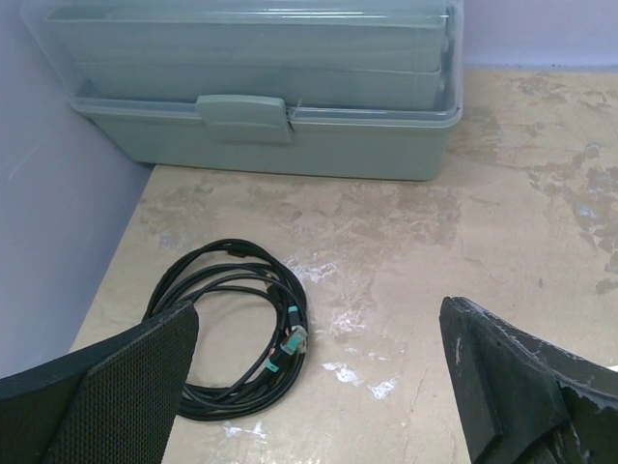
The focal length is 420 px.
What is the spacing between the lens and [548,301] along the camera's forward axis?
387mm

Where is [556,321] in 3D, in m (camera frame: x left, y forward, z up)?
(-0.238, 0.376, -0.086)

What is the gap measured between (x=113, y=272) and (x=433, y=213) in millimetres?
369

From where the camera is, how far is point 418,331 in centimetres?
39.5

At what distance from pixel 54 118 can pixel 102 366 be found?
0.450 meters

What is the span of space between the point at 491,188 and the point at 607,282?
0.510 ft

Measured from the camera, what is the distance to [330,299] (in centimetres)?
42.8

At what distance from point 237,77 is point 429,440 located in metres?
0.374

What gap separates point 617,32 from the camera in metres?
0.521

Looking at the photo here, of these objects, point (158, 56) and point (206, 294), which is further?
point (206, 294)

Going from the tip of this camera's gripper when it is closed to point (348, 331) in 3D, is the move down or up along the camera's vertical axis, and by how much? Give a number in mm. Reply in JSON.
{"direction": "down", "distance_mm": 72}

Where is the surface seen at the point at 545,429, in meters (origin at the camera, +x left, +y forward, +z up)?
(-0.042, 0.070, -0.036)

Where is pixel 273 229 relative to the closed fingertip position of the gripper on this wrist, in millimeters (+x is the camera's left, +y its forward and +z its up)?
(45, 338, 28)

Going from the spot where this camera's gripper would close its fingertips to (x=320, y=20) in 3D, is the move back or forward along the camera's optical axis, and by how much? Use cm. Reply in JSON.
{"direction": "forward", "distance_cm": 19.4}

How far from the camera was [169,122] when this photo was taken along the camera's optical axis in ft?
1.523

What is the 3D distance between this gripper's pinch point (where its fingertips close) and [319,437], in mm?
264

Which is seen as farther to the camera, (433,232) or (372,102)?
(433,232)

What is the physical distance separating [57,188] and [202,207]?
0.488 feet

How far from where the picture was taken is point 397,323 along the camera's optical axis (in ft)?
1.320

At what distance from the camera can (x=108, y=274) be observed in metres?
0.490

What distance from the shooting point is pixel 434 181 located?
485 mm

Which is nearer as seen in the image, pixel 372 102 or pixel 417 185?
pixel 372 102

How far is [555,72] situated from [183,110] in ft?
1.625

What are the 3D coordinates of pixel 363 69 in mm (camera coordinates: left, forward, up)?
(-49, 366, 144)

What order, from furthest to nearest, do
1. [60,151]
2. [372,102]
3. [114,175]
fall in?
[114,175] > [60,151] > [372,102]

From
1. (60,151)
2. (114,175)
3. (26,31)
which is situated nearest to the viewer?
(26,31)

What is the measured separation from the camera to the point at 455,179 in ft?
1.578
